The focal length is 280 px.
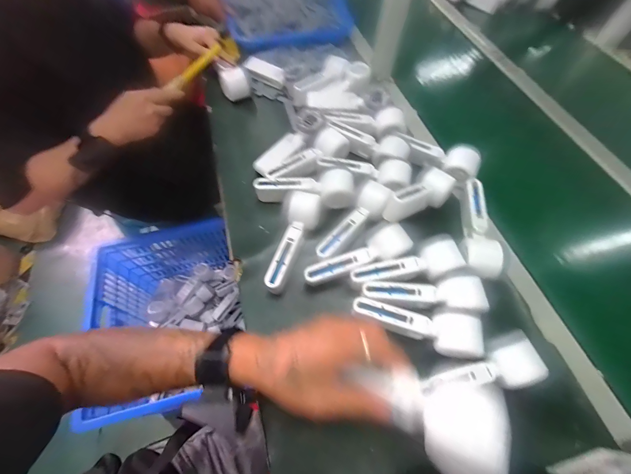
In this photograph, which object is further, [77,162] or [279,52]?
[279,52]

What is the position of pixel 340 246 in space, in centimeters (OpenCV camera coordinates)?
(3.8, 1.5, 41.4)

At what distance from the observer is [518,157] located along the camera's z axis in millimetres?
755

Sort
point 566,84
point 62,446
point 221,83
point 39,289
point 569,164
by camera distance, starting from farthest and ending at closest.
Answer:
point 39,289 → point 566,84 → point 62,446 → point 569,164 → point 221,83

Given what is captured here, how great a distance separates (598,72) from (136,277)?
153.6 cm

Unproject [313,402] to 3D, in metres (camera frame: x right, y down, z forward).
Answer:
(-0.002, 0.151, 0.256)

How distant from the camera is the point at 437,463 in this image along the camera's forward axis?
0.220 meters

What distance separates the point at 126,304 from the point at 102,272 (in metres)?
0.148

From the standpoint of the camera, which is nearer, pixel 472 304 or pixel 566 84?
pixel 472 304

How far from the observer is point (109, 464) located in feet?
1.365

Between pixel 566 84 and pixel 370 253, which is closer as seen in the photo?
pixel 370 253

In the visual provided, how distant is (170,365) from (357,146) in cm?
45.0

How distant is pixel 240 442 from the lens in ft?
1.475

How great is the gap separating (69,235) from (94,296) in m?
0.635

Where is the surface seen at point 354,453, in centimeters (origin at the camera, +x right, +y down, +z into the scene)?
(4.7, 26.2, 33.8)

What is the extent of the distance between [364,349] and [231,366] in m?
0.130

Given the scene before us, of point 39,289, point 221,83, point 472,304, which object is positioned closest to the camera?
point 472,304

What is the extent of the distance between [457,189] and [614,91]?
721mm

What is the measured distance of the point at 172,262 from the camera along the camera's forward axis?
3.154ft

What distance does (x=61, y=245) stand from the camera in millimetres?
1131

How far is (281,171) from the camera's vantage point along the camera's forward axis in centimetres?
48.2

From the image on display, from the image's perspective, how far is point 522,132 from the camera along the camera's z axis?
0.738 m

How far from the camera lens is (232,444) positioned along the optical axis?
1.461 ft
